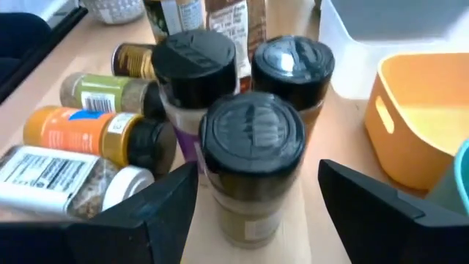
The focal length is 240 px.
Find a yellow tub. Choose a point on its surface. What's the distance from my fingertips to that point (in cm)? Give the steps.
Where the fingertips would meet: pixel (256, 173), depth ≈ 10.9 cm
Yellow tub: pixel (418, 109), depth ≈ 23.0 cm
Ahead = object depth - fingertip depth = 23.0 - 10.9 = 12.1 cm
Right of the fingertips ≈ 17.0 cm
Down from the fingertips ≈ -4.1 cm
Distance = √(ahead² + right² + down²) = √(12.1² + 17.0² + (-4.1)²) = 21.3 cm
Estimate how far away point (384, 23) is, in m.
0.303
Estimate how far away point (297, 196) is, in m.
0.189
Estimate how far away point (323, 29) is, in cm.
27.8
